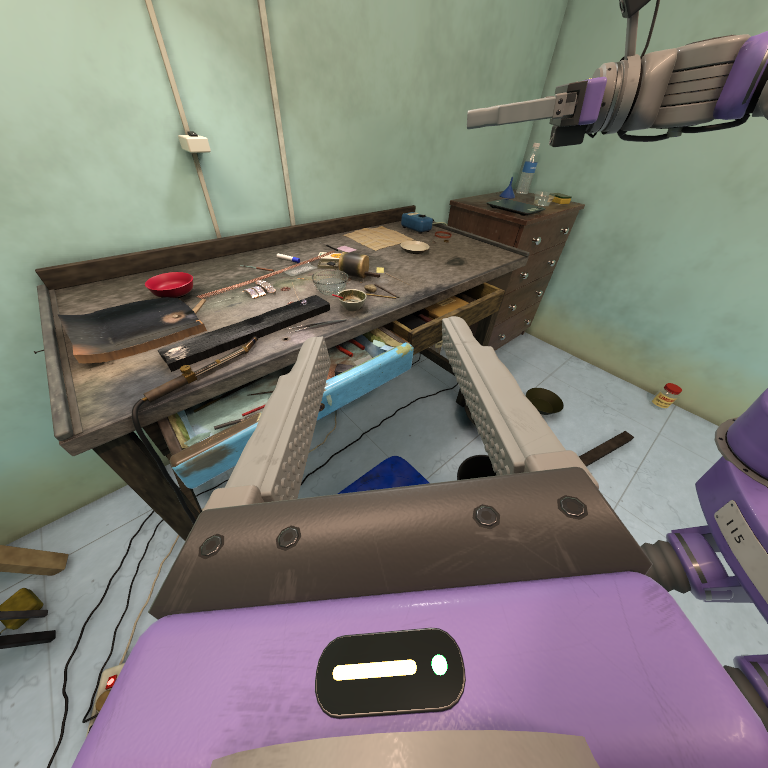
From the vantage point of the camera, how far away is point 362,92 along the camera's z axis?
98.7 centimetres

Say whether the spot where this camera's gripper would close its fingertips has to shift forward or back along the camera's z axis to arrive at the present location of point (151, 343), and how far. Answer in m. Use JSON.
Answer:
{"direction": "forward", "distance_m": 0.417}

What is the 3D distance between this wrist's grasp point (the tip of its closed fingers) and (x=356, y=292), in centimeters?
62.0

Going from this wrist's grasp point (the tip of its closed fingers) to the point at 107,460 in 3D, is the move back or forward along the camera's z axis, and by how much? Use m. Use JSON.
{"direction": "forward", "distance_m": 0.346}

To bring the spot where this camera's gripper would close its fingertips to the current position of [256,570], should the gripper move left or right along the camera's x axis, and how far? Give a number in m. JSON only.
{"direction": "left", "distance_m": 0.022}

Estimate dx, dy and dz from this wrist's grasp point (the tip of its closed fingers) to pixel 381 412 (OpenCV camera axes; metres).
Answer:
(-0.013, 0.165, 1.349)

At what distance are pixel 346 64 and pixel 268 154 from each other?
36.1 centimetres

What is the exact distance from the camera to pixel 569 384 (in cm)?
173.9

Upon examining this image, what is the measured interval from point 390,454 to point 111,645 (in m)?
1.009

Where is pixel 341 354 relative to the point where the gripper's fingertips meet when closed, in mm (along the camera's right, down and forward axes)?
(-103, -48, 573)

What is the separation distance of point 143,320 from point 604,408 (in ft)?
6.380

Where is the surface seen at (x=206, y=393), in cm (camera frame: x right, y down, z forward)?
(-30.8, 1.6, 52.8)

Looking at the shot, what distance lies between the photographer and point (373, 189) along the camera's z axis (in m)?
1.198

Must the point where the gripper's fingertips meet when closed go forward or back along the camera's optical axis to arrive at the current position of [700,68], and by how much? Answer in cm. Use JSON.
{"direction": "forward", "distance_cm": 15.6}

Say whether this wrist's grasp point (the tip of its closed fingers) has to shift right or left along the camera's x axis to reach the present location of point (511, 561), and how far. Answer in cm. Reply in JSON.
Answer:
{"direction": "right", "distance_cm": 2.0}

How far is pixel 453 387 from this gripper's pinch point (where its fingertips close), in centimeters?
153.5

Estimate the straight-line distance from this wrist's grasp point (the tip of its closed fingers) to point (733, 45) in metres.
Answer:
0.496

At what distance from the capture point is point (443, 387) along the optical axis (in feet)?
5.489

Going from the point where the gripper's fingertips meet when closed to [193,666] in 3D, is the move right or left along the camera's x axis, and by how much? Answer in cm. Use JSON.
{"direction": "left", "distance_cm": 2.7}

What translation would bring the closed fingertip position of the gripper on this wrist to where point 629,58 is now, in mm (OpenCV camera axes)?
(273, -339, 173)
